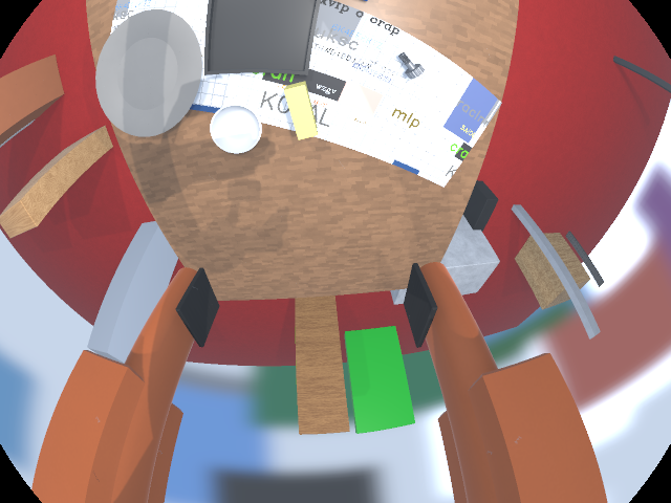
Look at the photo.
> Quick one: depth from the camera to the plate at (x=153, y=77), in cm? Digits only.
22.9
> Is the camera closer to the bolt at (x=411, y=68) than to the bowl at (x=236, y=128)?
Yes.
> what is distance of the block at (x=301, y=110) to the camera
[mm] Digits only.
292
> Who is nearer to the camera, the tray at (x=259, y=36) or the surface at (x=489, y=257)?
tray at (x=259, y=36)
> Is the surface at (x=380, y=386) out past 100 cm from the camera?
Yes.
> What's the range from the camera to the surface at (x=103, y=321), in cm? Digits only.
84.1
